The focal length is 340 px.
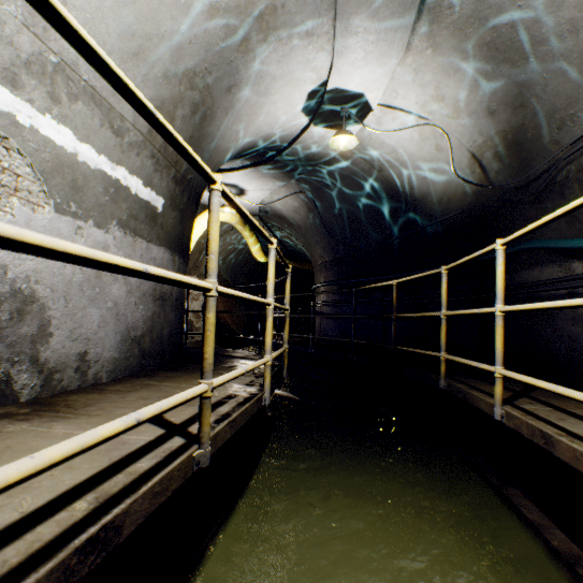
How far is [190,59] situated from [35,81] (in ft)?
5.20

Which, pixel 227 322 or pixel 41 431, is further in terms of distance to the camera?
pixel 227 322

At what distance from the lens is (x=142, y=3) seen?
2.73 m

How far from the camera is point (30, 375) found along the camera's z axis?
227 centimetres

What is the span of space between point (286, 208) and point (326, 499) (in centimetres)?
767

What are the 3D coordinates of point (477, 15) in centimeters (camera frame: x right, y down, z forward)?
(185, -273, 352)

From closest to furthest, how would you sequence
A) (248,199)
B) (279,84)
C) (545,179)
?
(545,179) < (279,84) < (248,199)

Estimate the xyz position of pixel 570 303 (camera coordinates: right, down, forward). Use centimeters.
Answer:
(141, 6, 170)

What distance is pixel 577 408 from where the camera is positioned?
2.48 meters

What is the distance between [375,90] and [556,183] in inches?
101

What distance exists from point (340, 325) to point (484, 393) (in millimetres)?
5768

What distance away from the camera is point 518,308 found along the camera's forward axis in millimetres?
2235

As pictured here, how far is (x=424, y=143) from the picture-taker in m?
5.47

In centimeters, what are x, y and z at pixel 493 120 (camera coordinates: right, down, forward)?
(252, -211, 433)

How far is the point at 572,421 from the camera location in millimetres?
2116

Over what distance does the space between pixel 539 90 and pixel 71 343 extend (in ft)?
16.5

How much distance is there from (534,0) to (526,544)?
14.4 ft

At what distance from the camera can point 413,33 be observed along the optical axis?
398 cm

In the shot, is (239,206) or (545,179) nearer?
(239,206)

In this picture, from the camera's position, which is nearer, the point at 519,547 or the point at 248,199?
the point at 519,547

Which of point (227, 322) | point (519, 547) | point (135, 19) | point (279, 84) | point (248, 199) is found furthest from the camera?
point (227, 322)

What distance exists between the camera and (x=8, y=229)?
652 millimetres

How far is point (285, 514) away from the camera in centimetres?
270
